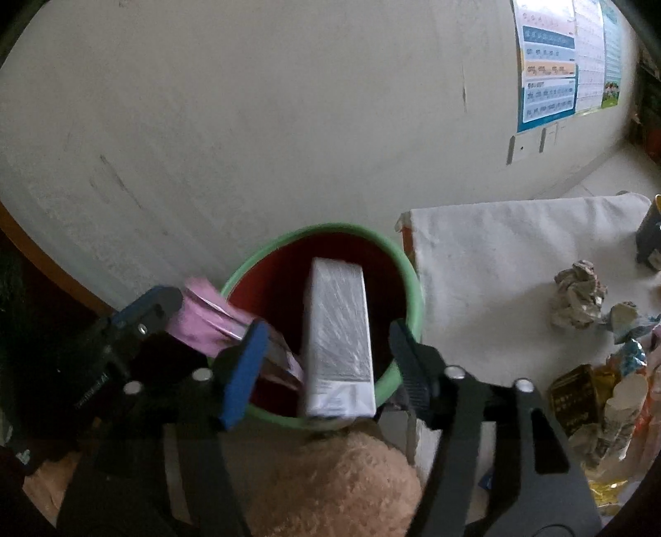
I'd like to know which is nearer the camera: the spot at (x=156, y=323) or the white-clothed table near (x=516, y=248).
the spot at (x=156, y=323)
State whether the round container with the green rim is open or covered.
The round container is open at the top.
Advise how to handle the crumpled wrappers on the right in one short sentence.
Pinch them gently one at a time, since they're light and loosely piled.
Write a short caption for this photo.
Grippers hold items over a round bin beside a cloth-covered table strewn with crumpled litter.
